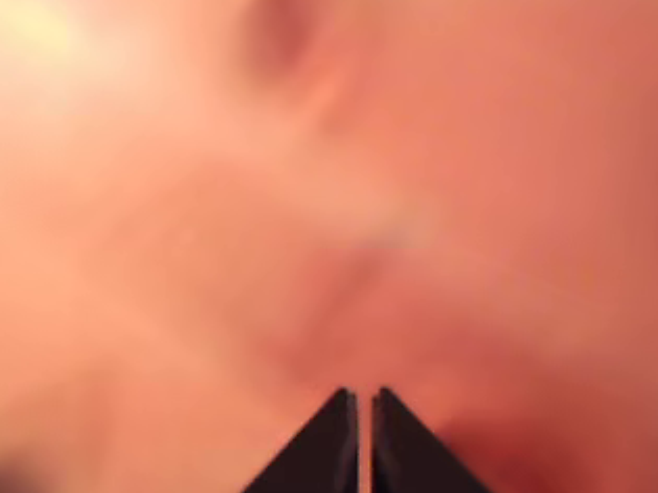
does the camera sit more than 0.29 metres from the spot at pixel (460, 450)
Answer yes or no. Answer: no
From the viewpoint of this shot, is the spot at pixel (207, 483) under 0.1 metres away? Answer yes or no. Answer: no
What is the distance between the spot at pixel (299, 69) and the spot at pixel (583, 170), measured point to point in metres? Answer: 0.067 metres
